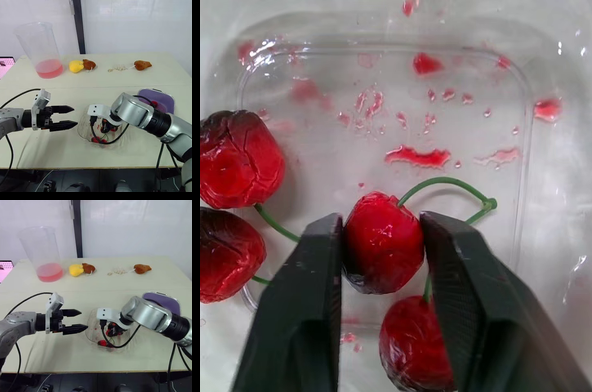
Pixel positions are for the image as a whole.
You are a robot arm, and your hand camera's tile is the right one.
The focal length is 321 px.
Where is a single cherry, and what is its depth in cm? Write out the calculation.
Location: (383, 250)
Edge pixels: (381, 193), (386, 293)
Apparent size = sqrt((386 - 381)^2 + (293 - 193)^2) = 100 px
Real size ≈ 3.0 cm
Depth = focal length * real size / apparent size = 321 * 3.0 / 100 = 9.6 cm
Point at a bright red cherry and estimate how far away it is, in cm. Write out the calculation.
Location: (233, 158)
Edge pixels: (213, 113), (254, 204)
Apparent size = sqrt((254 - 213)^2 + (204 - 113)^2) = 100 px
Real size ≈ 3.1 cm
Depth = focal length * real size / apparent size = 321 * 3.1 / 100 = 10.0 cm
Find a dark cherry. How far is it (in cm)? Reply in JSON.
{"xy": [210, 254], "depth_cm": 10.2}
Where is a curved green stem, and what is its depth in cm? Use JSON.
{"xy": [457, 183], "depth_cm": 11.6}
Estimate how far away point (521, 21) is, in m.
0.10
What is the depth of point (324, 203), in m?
0.12
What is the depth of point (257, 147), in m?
0.10
